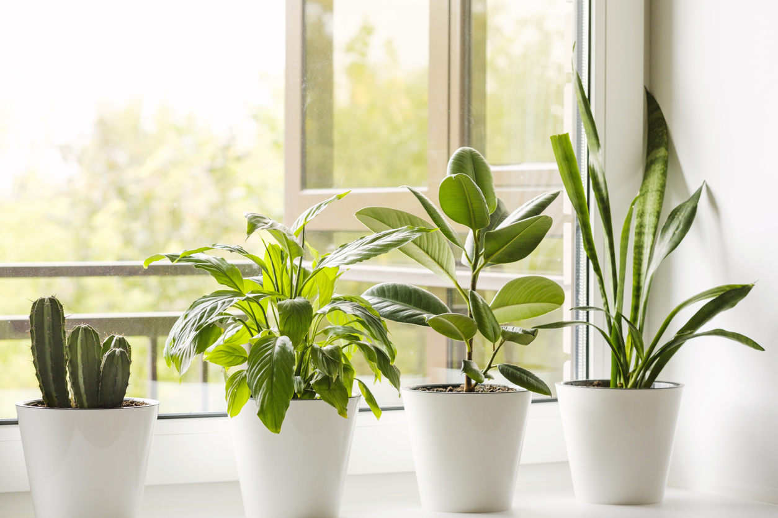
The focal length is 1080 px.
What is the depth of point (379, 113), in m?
1.200
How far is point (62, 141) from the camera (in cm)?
107.7
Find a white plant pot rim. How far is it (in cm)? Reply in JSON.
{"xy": [136, 399], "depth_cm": 100.1}
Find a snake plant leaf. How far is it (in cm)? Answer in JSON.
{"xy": [648, 202], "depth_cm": 115.9}
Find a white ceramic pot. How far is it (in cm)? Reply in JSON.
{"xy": [466, 447], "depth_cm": 102.4}
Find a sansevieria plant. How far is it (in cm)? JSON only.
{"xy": [646, 257], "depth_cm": 113.6}
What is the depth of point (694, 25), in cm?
119.1
